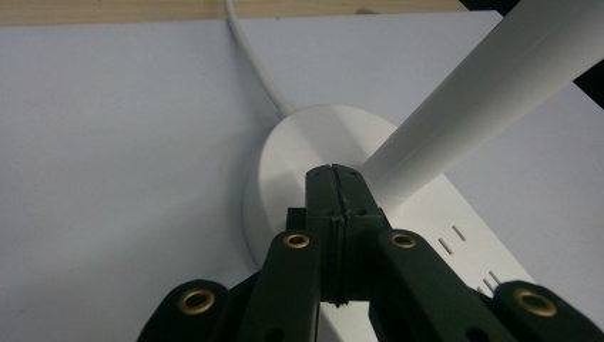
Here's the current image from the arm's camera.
**Question:** Looking at this photo, is the pole at (483, 91) or the spot at pixel (268, 174) farther from where the picture was taken?
**Answer:** spot at pixel (268, 174)

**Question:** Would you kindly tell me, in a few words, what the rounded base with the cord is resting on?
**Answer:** A flat white surface

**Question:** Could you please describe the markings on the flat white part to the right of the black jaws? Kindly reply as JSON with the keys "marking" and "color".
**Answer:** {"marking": "short narrow lines or slots", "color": "dark"}

**Question:** How much extra distance from the camera does the spot at pixel (22, 171) have compared with the spot at pixel (369, 224)? Measure in centimeters.
**Answer:** 4.3

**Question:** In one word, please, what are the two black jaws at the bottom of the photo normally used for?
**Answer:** Gripping

